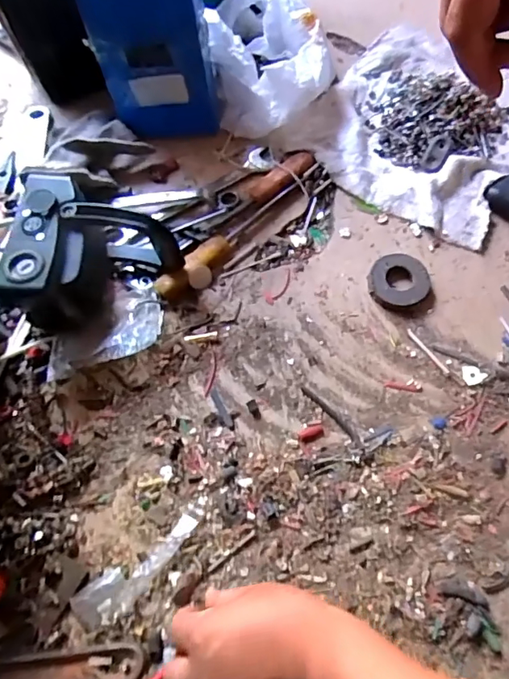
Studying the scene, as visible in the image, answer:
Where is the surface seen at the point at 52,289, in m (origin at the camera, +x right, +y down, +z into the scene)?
(-0.172, -0.046, 0.461)

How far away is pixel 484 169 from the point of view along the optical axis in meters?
0.577

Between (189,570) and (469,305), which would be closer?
(189,570)

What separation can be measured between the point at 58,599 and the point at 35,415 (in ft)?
0.513

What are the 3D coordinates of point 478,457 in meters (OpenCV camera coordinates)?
(0.211, 0.110, 0.447)

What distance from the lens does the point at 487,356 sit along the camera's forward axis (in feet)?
1.598

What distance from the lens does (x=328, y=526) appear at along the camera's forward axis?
0.436 m

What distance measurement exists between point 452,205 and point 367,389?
259 mm

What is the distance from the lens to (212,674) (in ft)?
1.081

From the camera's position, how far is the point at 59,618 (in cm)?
43.4

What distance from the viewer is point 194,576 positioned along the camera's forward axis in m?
0.428

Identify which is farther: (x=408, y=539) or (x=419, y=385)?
(x=419, y=385)

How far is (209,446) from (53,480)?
133mm

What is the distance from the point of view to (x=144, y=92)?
0.575m

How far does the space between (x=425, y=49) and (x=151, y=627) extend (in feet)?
2.577

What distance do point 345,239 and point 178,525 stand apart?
0.341 meters

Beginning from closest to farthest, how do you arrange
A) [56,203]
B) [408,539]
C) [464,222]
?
[408,539] → [56,203] → [464,222]

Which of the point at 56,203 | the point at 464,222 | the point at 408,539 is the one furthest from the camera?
the point at 464,222

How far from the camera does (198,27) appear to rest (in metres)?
0.523

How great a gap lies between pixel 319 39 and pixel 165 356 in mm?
430

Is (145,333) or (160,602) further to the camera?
(145,333)

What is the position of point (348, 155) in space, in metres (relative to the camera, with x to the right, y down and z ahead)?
(0.120, -0.232, 0.593)

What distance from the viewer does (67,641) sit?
427 millimetres
